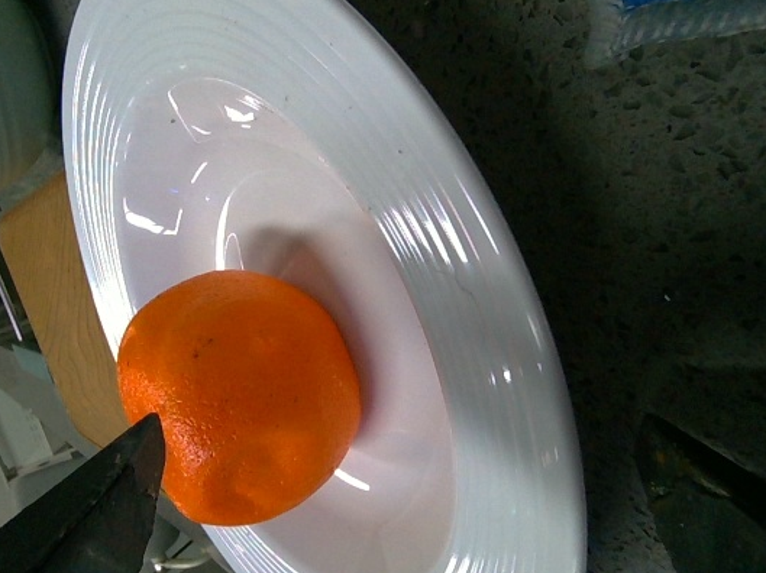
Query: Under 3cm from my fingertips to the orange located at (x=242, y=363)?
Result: no
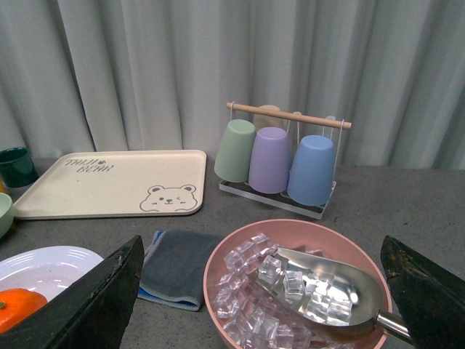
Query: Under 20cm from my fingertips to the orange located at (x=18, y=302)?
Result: no
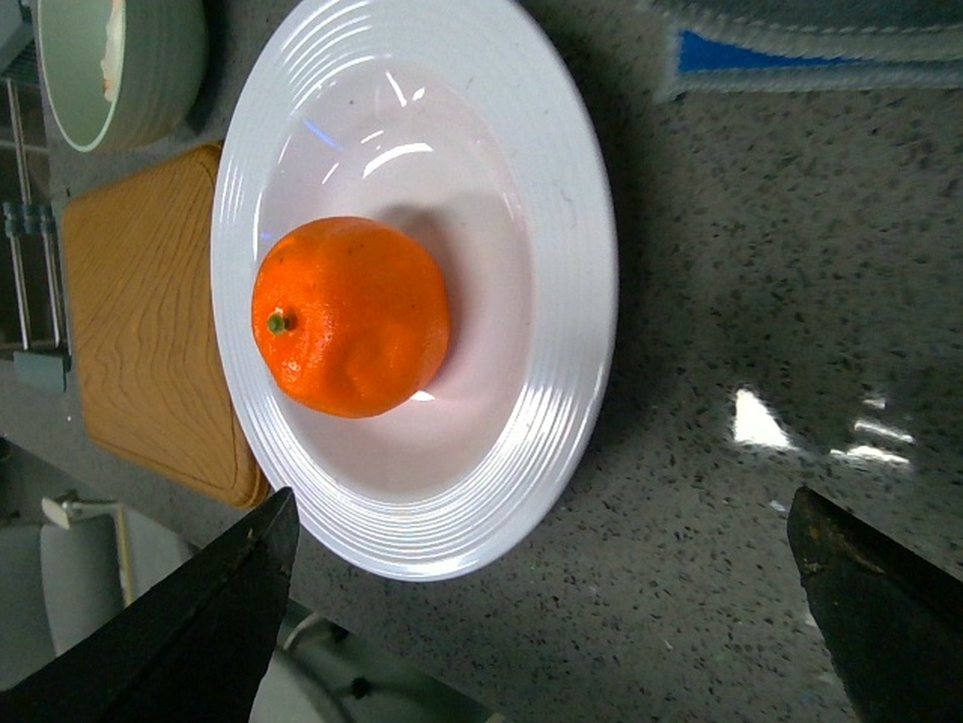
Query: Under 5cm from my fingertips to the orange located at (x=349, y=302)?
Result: no
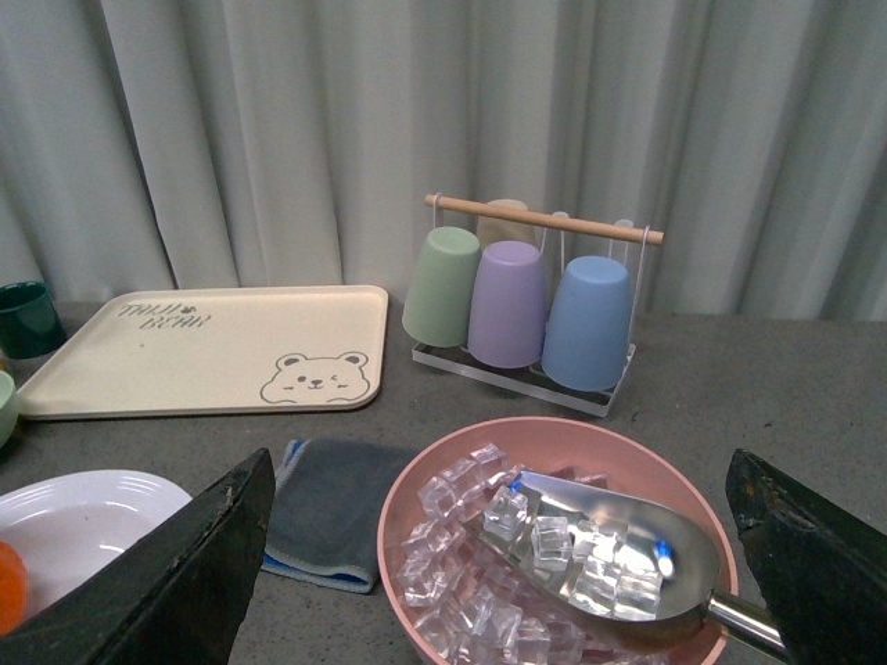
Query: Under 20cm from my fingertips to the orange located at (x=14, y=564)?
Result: no
